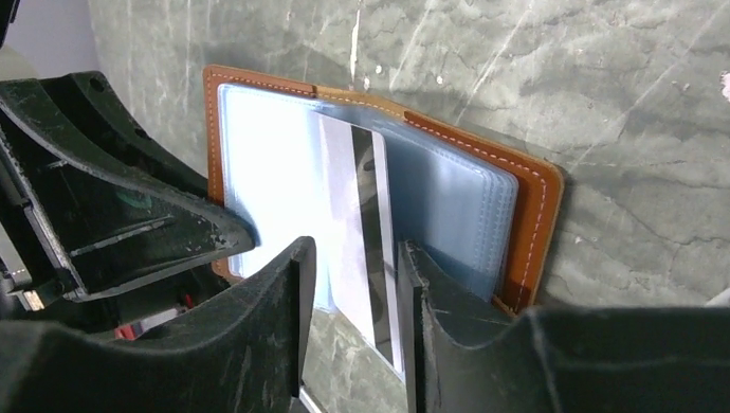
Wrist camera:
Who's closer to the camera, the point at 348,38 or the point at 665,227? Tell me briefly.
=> The point at 665,227, I think.
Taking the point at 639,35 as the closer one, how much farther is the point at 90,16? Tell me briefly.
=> Estimated 44.0 centimetres.
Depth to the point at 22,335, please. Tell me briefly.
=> Estimated at 3.5 centimetres.
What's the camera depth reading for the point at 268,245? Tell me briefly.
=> 20.4 centimetres from the camera.
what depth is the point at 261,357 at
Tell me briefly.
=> Around 9.0 centimetres.
